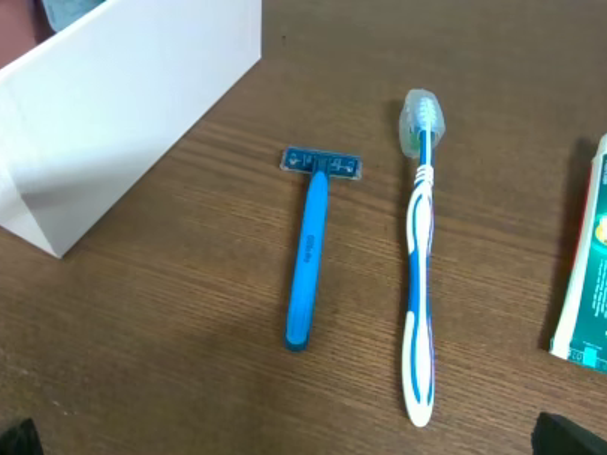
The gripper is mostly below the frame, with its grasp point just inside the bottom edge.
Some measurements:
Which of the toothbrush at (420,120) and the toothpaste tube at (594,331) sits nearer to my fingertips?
the toothpaste tube
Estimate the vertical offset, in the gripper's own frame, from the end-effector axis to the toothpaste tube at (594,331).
down: 41 mm
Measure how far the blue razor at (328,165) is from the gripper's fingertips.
191 mm
